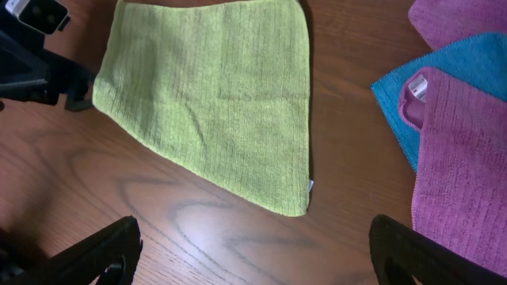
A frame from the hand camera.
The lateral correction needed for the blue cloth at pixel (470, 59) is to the right.
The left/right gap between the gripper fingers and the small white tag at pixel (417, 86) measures 185 mm right.
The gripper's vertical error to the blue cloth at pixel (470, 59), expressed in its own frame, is 38 mm up.
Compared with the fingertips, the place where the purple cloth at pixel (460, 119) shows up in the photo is higher.
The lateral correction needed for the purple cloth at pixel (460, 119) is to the right.
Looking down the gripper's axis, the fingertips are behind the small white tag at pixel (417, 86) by 214 mm.
